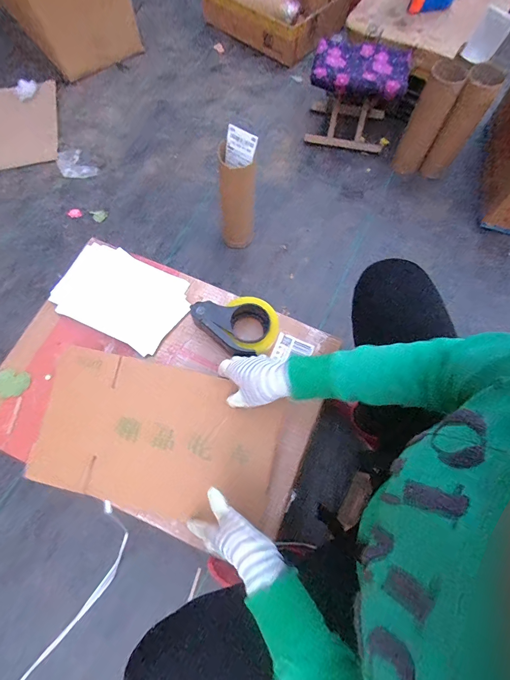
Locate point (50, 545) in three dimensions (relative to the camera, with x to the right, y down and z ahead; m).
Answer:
(-0.493, 0.494, 0.799)

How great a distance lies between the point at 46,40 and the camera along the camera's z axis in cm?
118.0

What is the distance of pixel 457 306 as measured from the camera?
1148 mm

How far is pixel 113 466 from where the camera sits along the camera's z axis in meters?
0.563

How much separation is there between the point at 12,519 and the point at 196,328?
2.189 ft

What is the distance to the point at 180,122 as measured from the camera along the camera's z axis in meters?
1.204

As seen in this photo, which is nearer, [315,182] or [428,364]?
[428,364]

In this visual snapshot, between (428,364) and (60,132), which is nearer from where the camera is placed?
(428,364)

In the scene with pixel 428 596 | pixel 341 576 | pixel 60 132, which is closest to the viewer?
pixel 428 596

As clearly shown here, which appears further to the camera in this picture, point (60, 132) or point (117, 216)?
point (60, 132)

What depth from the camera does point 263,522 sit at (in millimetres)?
536

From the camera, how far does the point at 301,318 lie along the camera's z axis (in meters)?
0.958

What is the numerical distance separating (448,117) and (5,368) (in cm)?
140.9

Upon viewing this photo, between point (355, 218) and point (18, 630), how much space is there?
4.617 feet

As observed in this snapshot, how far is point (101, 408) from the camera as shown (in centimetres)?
57.1

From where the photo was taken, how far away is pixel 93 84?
1.248m

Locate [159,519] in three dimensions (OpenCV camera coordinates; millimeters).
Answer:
(-159, 299, 553)

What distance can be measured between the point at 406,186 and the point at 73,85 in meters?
1.268

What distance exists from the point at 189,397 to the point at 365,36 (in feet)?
4.092

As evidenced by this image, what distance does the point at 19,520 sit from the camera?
0.803 metres

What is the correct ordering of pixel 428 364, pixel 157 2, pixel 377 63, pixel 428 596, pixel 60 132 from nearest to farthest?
pixel 428 596 → pixel 428 364 → pixel 377 63 → pixel 60 132 → pixel 157 2

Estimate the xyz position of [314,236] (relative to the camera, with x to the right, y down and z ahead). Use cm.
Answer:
(18.9, -33.2, 106.0)

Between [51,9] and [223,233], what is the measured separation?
996mm
